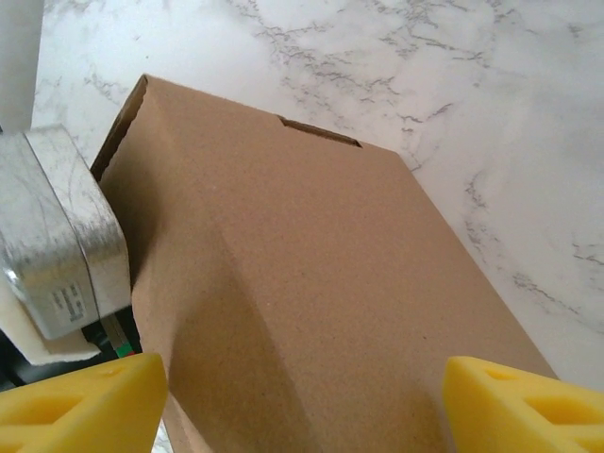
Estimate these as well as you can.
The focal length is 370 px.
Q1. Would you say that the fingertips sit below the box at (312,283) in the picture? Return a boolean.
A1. true

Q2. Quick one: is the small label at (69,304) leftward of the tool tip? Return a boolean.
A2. true

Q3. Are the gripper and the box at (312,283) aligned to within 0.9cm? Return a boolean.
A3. false

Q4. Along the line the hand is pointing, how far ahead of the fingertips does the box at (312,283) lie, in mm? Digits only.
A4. 12

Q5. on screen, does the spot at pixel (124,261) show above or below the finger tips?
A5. above

